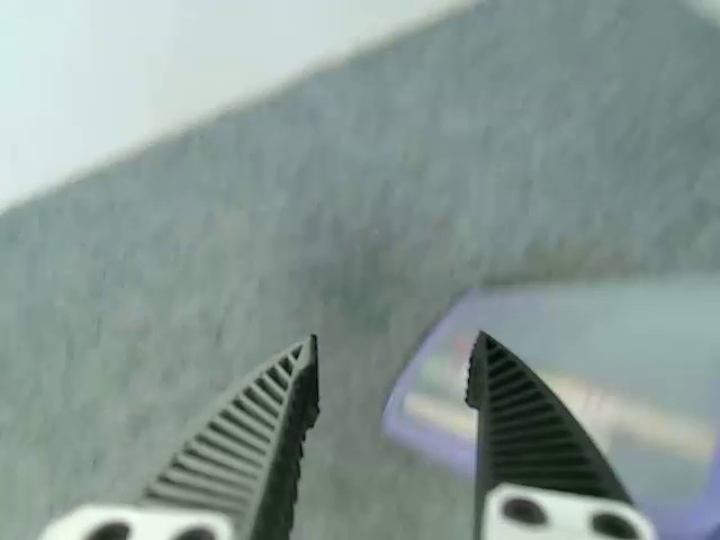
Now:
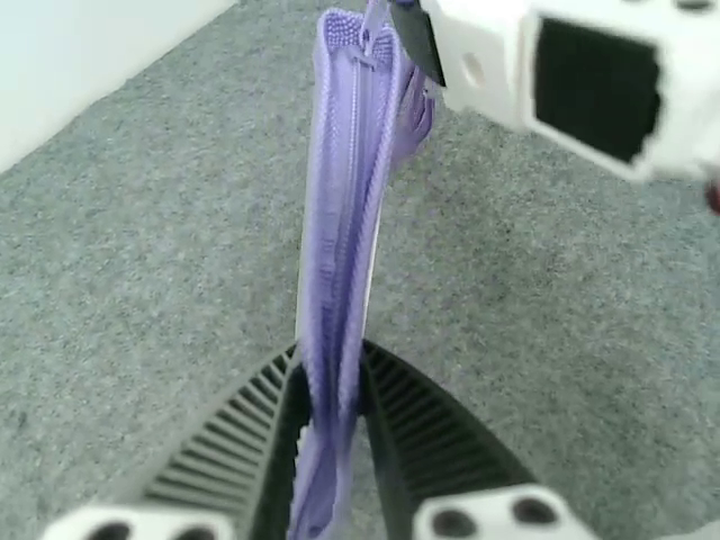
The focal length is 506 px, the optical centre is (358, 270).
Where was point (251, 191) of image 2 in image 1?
[441, 200]
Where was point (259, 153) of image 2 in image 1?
[457, 164]
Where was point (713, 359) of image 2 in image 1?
out of view
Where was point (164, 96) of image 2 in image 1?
[383, 78]
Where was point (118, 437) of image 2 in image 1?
hidden
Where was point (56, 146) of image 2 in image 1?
[279, 100]
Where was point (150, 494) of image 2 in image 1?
on the gripper
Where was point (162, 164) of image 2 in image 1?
[368, 148]
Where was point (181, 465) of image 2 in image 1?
on the gripper
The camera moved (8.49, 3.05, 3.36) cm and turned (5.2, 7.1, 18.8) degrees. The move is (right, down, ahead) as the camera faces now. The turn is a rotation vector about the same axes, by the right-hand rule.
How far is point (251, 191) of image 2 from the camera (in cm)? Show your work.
Same point in image 1: (441, 200)
Lens distortion: small
With the camera's turn undone = (441, 200) rotated by (-5.2, -7.1, -18.8) degrees = (359, 234)
Parallax in x = 359 - 251 = 108 px
Pixels from centre = 359 - 358 = 1 px
Depth = (focal length * move right - pixels from centre * move ahead) / parallax = (506 * 8.49 - 1 * 3.36) / 108 = (4295.94 - 3.36) / 108 = 4292.58 / 108 = 39.7 cm
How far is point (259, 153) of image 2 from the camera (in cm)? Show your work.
Same point in image 1: (457, 164)
Lens distortion: small
With the camera's turn undone = (457, 164) rotated by (-5.2, -7.1, -18.8) degrees = (362, 196)
Parallax in x = 362 - 259 = 103 px
Pixels from centre = 362 - 358 = 4 px
Depth = (focal length * move right - pixels from centre * move ahead) / parallax = (506 * 8.49 - 4 * 3.36) / 103 = (4295.94 - 13.44) / 103 = 4282.5 / 103 = 41.6 cm
